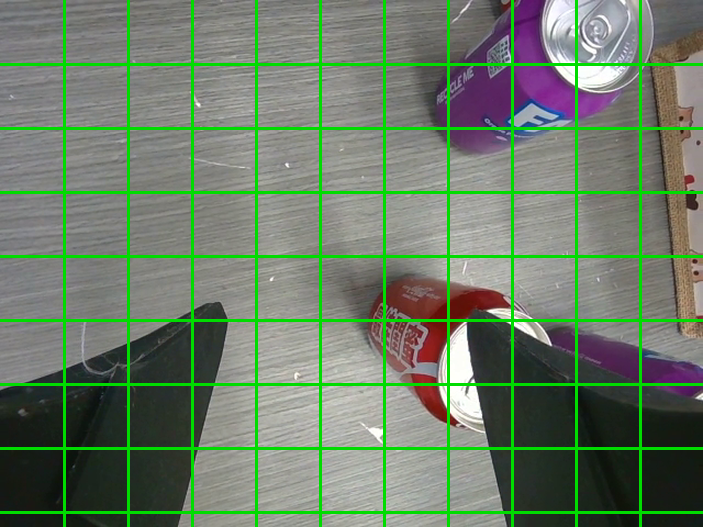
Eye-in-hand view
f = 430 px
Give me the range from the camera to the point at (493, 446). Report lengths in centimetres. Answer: 12.2 cm
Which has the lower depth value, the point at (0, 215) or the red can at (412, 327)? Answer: the red can at (412, 327)
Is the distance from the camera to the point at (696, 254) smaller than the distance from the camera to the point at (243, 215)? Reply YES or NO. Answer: NO
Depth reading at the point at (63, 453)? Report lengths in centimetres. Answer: 6.6 cm
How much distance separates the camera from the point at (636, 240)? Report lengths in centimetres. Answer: 31.9 cm
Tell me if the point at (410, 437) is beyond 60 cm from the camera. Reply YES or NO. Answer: NO
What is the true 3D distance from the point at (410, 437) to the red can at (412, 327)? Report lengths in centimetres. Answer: 13.4 cm
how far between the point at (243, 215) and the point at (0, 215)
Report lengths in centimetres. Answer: 13.8 cm
